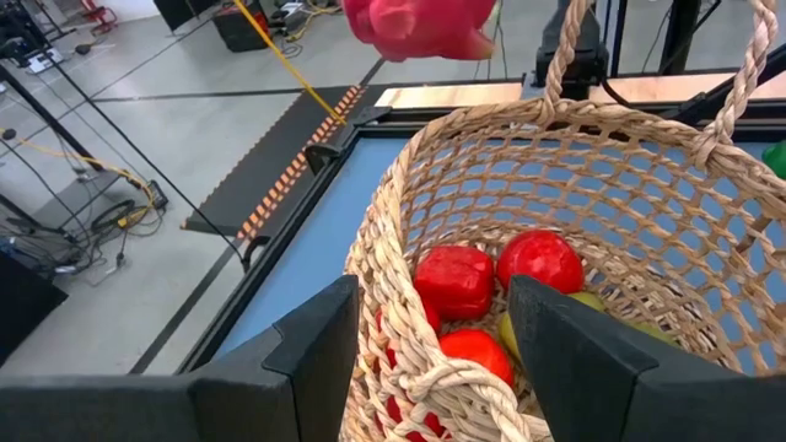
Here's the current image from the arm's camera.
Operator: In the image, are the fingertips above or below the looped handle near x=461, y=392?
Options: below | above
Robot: above
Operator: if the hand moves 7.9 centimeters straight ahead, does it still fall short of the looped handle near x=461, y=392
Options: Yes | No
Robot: No
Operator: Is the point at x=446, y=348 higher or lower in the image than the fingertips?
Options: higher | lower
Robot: lower
